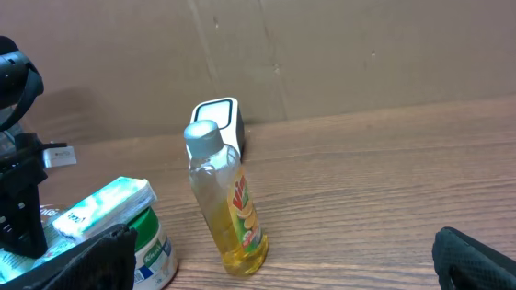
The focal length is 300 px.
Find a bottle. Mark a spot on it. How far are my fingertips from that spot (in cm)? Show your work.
Where the fingertips would meet: pixel (291, 242), depth ≈ 9.5 cm
Bottle: pixel (217, 179), depth ≈ 26.2 cm
Ahead = object depth - fingertip depth = 26.2 - 9.5 = 16.7 cm
Right of the fingertips ≈ -6.5 cm
Down from the fingertips ≈ 0.6 cm
Distance = sqrt(ahead^2 + right^2 + down^2) = sqrt(16.7^2 + (-6.5)^2 + 0.6^2) = 17.9 cm
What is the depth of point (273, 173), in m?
0.475
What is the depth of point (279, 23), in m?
0.567
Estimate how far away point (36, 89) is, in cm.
32.4
